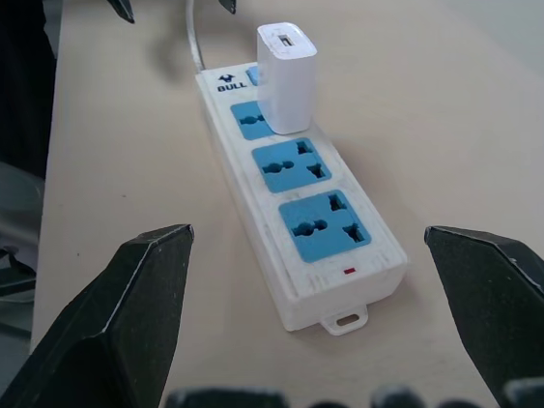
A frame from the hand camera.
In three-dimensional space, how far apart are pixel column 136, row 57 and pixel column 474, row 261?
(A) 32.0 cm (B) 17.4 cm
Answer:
(A) 32.0 cm
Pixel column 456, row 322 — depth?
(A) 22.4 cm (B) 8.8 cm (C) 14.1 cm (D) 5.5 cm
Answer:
(B) 8.8 cm
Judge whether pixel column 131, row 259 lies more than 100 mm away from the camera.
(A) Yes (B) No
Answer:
(B) No
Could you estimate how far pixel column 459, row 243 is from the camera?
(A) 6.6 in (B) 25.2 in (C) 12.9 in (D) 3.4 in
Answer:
(D) 3.4 in
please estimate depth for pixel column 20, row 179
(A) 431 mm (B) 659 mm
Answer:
(A) 431 mm
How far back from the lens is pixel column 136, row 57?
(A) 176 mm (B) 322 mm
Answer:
(B) 322 mm
